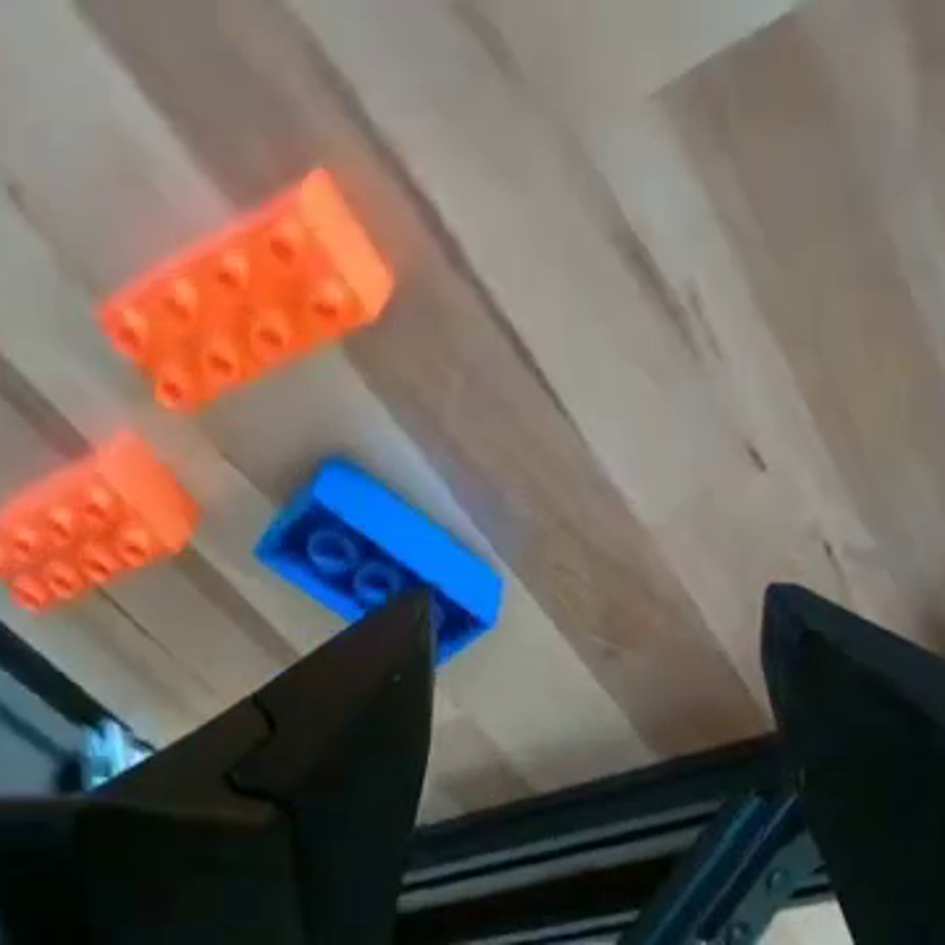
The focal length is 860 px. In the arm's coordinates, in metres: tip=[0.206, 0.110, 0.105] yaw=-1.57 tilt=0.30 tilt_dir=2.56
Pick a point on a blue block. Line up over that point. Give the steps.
Blue block: at (350, 542)
Going straight down, the gripper lands at: (655, 277)
Error right in the image ≈ -0.076 m
Error up in the image ≈ -0.072 m
Image right, in the arm's axes = (cos(yaw), sin(yaw)) = (cos(-1.57), sin(-1.57)) = (0.001, -1.000)
Image up, in the arm's axes = (-sin(yaw), cos(yaw)) = (1.000, 0.001)
Move = error right × image right + error up × image up = -0.076 × (0.001, -1.000) + (-0.072) × (1.000, 0.001) = (-0.072, 0.076) m
New position = tip + move = (0.206, 0.110) + (-0.072, 0.076) = (0.134, 0.186) m
Length of the move = √((-0.072)² + 0.076²) = 0.105 m
Lined up before the move (within 0.02 m)? 0.105 ≥ 0.02, so no
